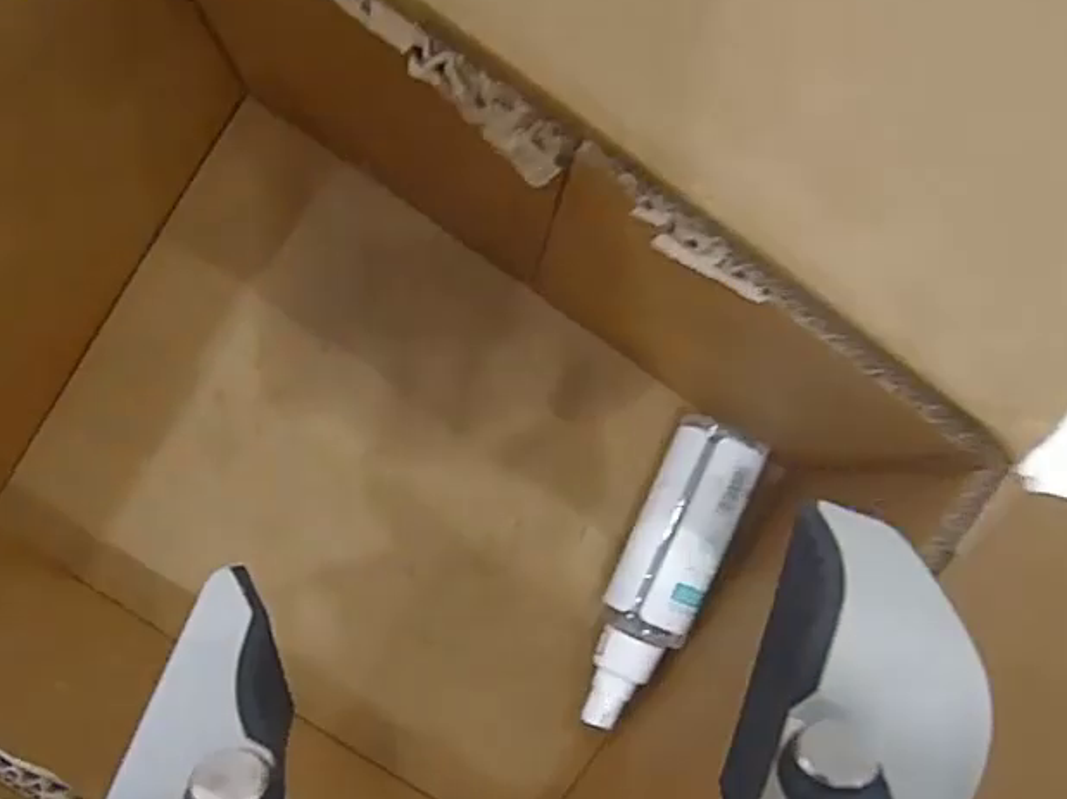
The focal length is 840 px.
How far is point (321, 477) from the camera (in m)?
0.37
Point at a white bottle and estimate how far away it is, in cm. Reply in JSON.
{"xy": [707, 478], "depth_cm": 35.1}
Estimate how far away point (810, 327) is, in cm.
23.4
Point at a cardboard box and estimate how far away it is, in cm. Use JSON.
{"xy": [7, 206], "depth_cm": 26.6}
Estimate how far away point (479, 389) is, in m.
0.38
